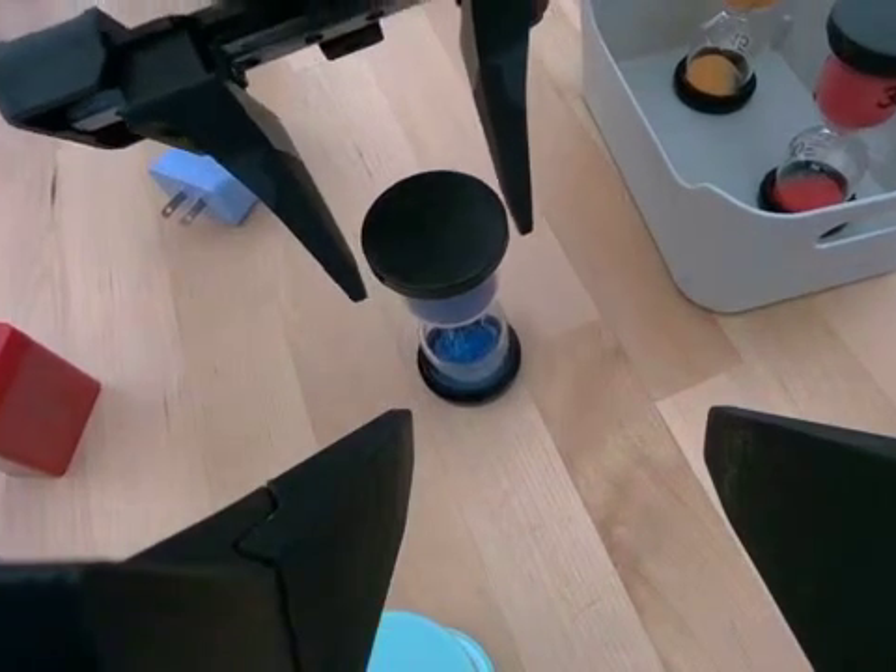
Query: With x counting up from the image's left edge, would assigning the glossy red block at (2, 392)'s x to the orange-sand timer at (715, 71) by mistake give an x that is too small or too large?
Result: Too small.
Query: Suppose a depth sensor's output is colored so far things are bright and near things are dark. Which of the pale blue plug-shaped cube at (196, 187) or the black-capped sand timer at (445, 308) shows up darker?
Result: The black-capped sand timer.
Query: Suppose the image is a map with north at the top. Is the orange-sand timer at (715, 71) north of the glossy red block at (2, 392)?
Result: Yes.
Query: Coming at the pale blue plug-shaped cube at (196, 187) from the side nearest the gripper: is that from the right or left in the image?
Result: Right.
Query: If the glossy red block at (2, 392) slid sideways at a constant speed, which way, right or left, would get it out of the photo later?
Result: Right.
